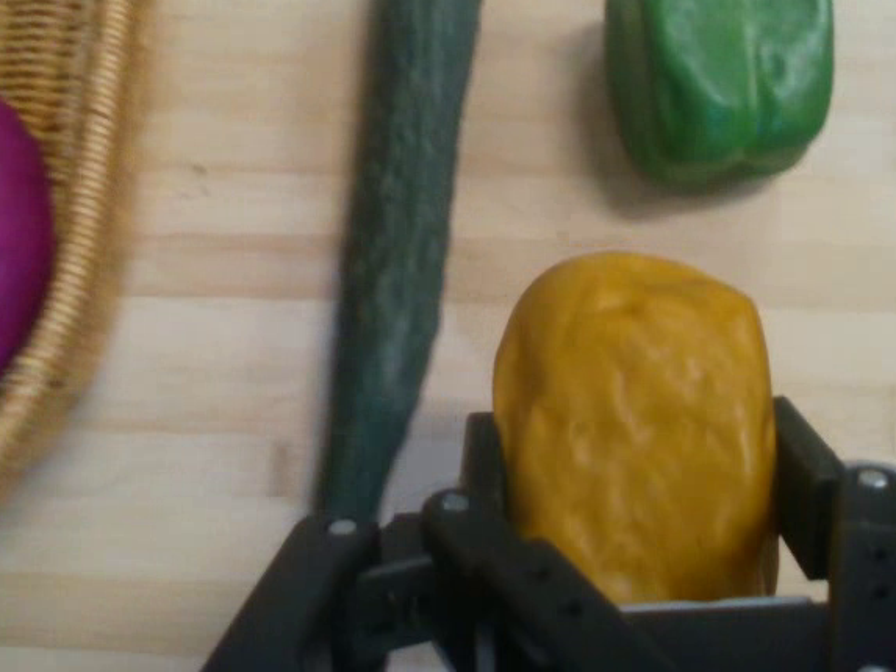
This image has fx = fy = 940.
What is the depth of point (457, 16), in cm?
34.0
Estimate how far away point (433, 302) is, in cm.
33.3
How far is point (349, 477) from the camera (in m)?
0.320
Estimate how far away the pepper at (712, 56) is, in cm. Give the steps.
Real size ≈ 7.3 cm
Endpoints: (604, 56), (832, 56)
Size in the image = 832 − 604 = 228 px
Distance from the camera = focal length × real size / size in the image = 940 × 7.3 / 228 = 30.1 cm
